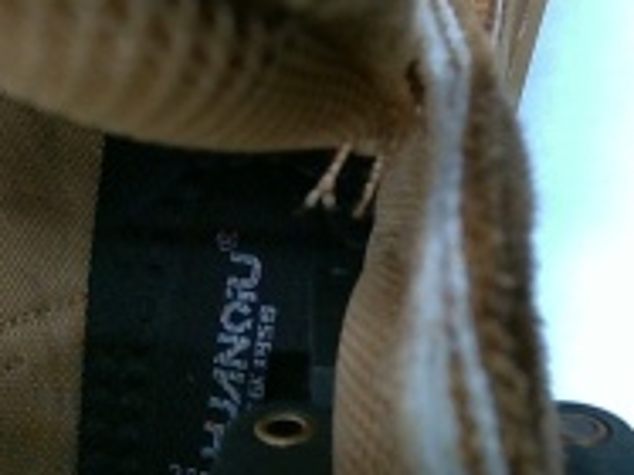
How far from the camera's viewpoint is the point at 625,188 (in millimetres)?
226

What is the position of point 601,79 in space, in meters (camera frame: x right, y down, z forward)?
(0.086, -0.048, 0.223)

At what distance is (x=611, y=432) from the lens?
0.076 m

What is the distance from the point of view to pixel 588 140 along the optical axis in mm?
226

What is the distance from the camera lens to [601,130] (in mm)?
225

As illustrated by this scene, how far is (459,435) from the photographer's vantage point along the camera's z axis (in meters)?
0.059

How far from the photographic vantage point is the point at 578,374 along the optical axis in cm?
23.6

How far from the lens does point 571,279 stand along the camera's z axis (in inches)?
9.15

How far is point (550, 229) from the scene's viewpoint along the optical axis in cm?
23.1

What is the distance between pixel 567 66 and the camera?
8.82 inches
